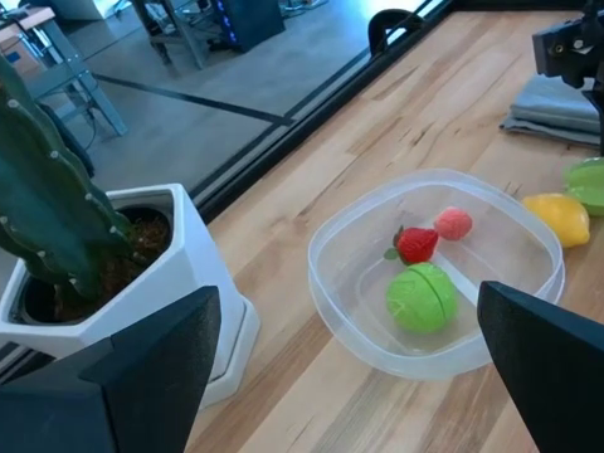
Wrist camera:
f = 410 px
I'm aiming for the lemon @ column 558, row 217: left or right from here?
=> Right
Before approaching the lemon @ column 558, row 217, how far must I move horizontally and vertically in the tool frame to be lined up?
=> 18.7 cm right / 4.5 cm down
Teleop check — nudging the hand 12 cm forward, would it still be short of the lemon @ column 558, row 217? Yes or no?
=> Yes
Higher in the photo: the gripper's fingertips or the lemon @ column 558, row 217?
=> The lemon @ column 558, row 217
